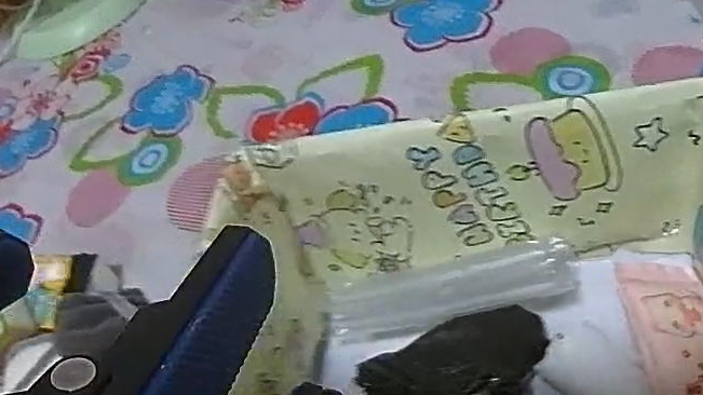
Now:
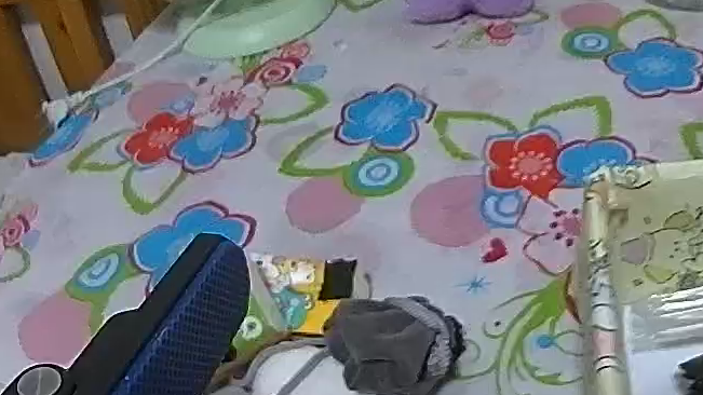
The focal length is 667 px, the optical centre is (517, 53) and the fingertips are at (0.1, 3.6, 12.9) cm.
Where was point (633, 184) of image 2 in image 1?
[273, 163]
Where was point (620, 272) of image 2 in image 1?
[308, 257]
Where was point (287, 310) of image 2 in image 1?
[36, 307]
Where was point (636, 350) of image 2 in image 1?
[340, 342]
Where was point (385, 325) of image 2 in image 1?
[84, 320]
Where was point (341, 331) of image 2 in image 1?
[58, 327]
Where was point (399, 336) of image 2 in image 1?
[92, 331]
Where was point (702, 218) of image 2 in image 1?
[368, 197]
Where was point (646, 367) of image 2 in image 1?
[345, 363]
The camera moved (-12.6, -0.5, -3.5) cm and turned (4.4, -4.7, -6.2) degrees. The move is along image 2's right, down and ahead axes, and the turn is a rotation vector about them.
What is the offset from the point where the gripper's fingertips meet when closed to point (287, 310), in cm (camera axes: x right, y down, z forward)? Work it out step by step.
In image 1: (36, 307)
Lens distortion: too large to triangulate
Depth by eye ≈ 30.6 cm
Right of the camera ≈ -11.6 cm
Down from the camera ≈ 13.0 cm
Offset = (right, down, depth) − fingertips = (-11.6, 13.0, 30.6) − (0.1, 3.6, 12.9) = (-11.7, 9.4, 17.7) cm
Would closing now pinch that exact spot? no
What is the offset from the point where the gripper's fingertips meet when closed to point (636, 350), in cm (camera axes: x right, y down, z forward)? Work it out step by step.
In image 1: (340, 342)
Lens distortion: too large to triangulate
Depth by eye ≈ 29.2 cm
Right of the camera ≈ 5.7 cm
Down from the camera ≈ 14.2 cm
Offset = (right, down, depth) − fingertips = (5.7, 14.2, 29.2) − (0.1, 3.6, 12.9) = (5.6, 10.6, 16.3) cm
Would closing now pinch that exact spot? no
